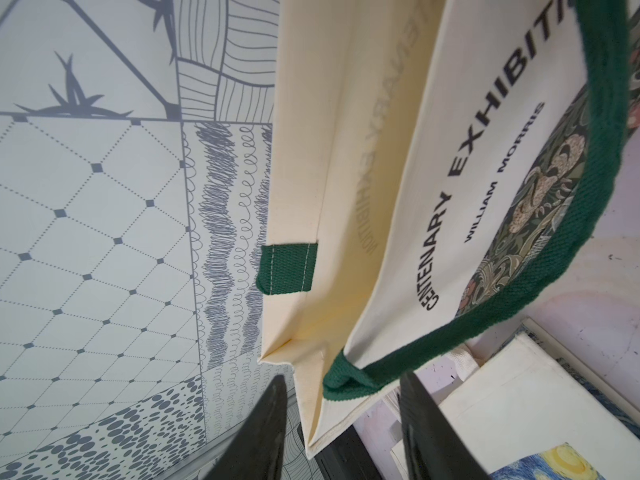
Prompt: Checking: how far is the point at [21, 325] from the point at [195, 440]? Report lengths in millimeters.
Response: About 543 millimeters.

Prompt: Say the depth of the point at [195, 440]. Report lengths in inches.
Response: About 26.0 inches.

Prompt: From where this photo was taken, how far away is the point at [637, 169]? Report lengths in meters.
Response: About 0.181 meters.

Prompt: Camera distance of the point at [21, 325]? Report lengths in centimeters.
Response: About 26.0 centimeters.

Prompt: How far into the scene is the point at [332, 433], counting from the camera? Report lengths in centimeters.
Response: About 19.1 centimeters.

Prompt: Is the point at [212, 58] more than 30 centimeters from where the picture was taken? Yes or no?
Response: No.

